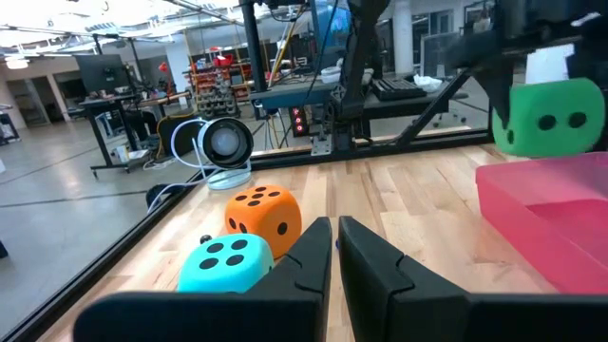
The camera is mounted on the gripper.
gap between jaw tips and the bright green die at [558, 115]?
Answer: Approximately 33.7 cm.
